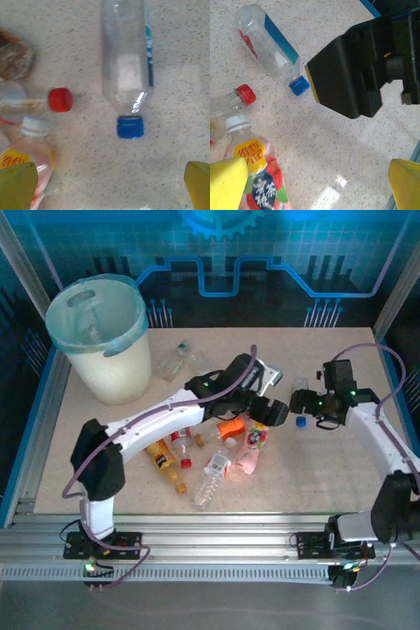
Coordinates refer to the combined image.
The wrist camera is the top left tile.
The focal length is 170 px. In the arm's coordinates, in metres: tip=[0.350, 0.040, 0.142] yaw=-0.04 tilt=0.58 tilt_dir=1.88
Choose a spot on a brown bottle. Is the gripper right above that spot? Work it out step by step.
Brown bottle: at (2, 48)
Going straight down, the gripper lands at: (132, 141)
Gap right in the picture: about -0.145 m
Gap up in the picture: about 0.113 m
Picture right, in the arm's axes = (cos(yaw), sin(yaw)) = (cos(-0.04), sin(-0.04)) = (0.999, -0.040)
Picture up, in the arm's axes = (-sin(yaw), cos(yaw)) = (0.040, 0.999)
Move = gap right * picture right + gap up * picture up = -0.145 * (0.999, -0.040) + 0.113 * (0.040, 0.999) = (-0.140, 0.119) m
New position = tip + move = (0.350, 0.040) + (-0.140, 0.119) = (0.210, 0.159) m
Length of the move = sqrt((-0.140)^2 + 0.119^2) = 0.184 m
Lined up (within 0.02 m)? 0.184 >= 0.02, so no
